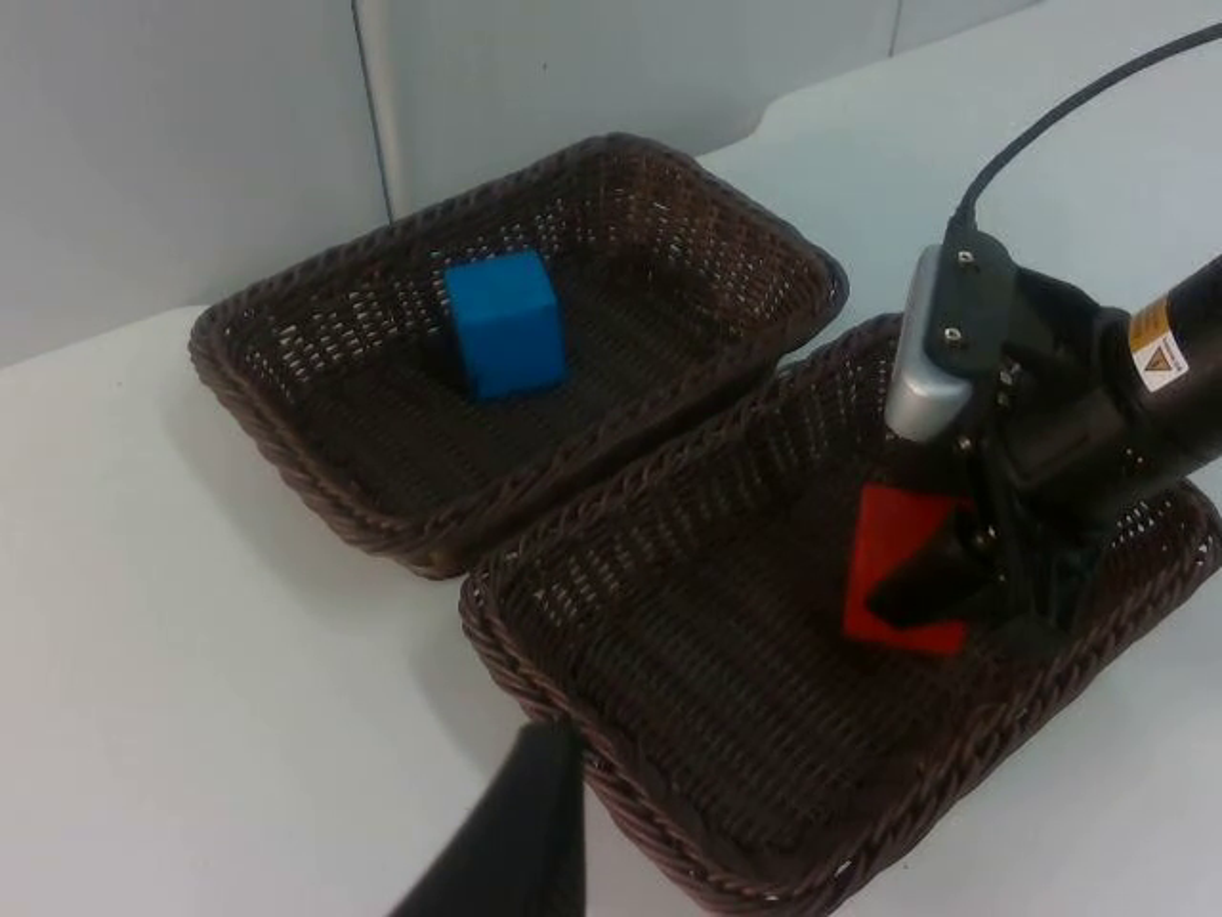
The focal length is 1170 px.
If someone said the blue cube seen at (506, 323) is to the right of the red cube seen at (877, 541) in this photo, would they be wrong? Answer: Yes.
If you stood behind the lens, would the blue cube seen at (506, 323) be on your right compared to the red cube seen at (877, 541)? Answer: No.
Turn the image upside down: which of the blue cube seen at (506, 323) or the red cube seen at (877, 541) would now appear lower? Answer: The blue cube.
